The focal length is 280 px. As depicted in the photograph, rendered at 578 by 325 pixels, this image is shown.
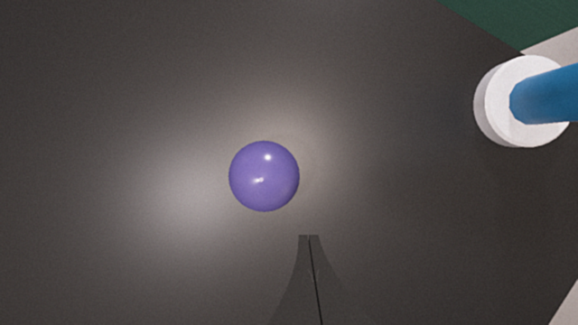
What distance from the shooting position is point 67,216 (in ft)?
0.983

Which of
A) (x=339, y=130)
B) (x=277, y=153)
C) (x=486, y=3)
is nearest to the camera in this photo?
(x=277, y=153)

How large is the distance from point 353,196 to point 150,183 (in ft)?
0.709

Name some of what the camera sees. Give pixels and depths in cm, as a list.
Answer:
- ball (264,176): 23.2 cm

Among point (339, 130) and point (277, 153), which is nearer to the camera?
point (277, 153)

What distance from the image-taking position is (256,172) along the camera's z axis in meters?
0.232

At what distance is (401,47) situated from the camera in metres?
0.293

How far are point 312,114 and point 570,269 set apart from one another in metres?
0.324

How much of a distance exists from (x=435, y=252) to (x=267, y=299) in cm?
18.8

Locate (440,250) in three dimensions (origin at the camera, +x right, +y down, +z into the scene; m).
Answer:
(0.162, 0.095, 0.302)

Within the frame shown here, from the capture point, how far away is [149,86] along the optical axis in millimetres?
294

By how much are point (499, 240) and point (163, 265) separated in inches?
14.26

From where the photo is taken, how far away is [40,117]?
11.63 inches

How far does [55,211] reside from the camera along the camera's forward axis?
29.9 centimetres

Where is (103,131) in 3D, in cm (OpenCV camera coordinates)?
(-19.5, -3.3, 29.6)

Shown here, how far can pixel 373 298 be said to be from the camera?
304 mm

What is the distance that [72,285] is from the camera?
0.303 metres

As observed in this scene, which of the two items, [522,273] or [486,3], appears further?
[486,3]
